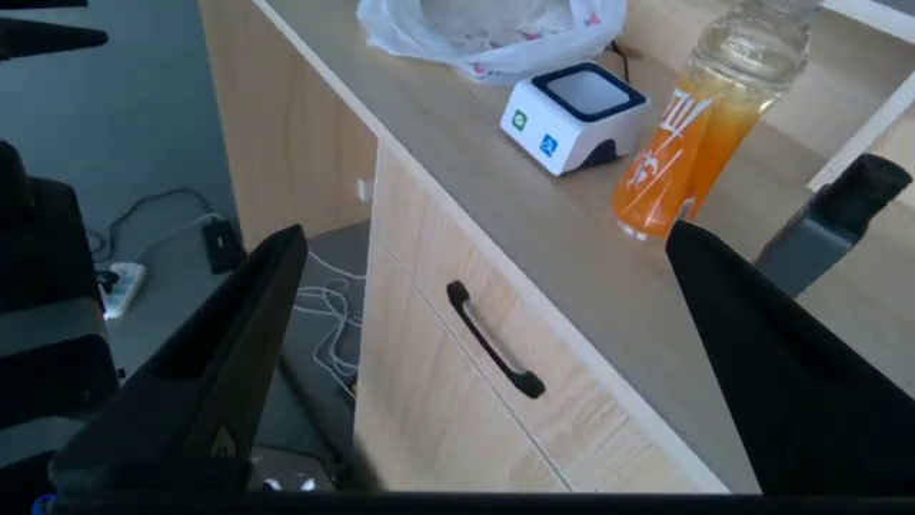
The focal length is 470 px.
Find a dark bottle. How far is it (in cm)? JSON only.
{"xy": [838, 222], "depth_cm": 29.8}
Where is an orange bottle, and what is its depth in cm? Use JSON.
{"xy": [686, 136], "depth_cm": 33.4}
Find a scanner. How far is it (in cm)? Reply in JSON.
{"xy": [575, 116], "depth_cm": 42.1}
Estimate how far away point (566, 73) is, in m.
0.475
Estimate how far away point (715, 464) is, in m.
0.280
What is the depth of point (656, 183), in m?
0.363
